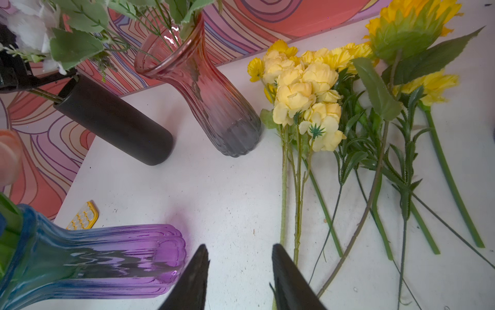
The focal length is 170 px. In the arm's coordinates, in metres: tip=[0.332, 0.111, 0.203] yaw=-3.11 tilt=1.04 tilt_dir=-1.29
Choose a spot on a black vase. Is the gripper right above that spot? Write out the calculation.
Black vase: pixel (90, 105)
Spot straight below the gripper: (291, 259)
Gap right in the image ≈ -0.304 m
Gap up in the image ≈ 0.228 m
Image right, in the arm's axes = (cos(yaw), sin(yaw)) = (cos(-3.11), sin(-3.11)) = (-1.000, -0.032)
Image up, in the arm's axes = (-sin(yaw), cos(yaw)) = (0.032, -1.000)
Move = gap right · image right + gap up · image up = -0.304 · (-1.000, -0.032) + 0.228 · (0.032, -1.000) = (0.311, -0.218) m
New position = tip + move = (0.332, 0.111) + (0.311, -0.218) = (0.643, -0.107) m
Distance to move = √(0.311² + (-0.218)²) = 0.380 m
Lined up (within 0.02 m)? 0.380 ≥ 0.02, so no
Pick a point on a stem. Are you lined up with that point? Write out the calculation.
Stem: pixel (415, 212)
Spot straight below the gripper: (291, 259)
Gap right in the image ≈ 0.156 m
Gap up in the image ≈ 0.047 m
Image right, in the arm's axes = (cos(yaw), sin(yaw)) = (cos(-3.11), sin(-3.11)) = (-1.000, -0.032)
Image up, in the arm's axes = (-sin(yaw), cos(yaw)) = (0.032, -1.000)
Move = gap right · image right + gap up · image up = 0.156 · (-1.000, -0.032) + 0.047 · (0.032, -1.000) = (-0.154, -0.052) m
New position = tip + move = (0.332, 0.111) + (-0.154, -0.052) = (0.178, 0.059) m
Distance to move = √((-0.154)² + (-0.052)²) = 0.163 m
Lined up (within 0.02 m)? 0.163 ≥ 0.02, so no
